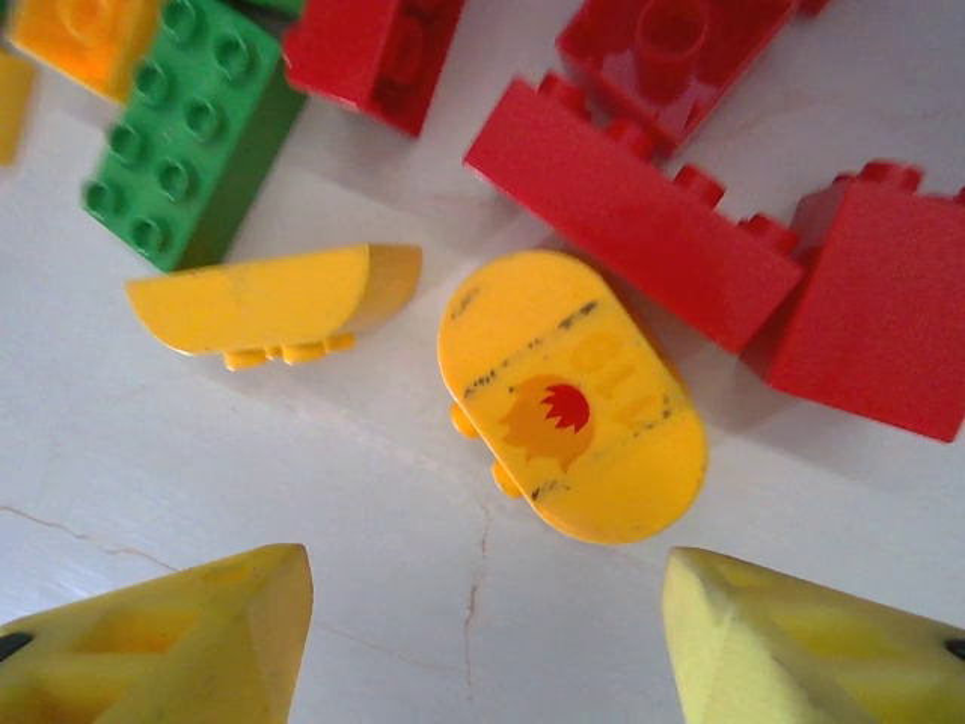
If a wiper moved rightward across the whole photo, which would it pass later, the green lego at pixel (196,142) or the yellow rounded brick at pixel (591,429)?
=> the yellow rounded brick
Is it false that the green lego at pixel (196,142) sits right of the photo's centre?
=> yes
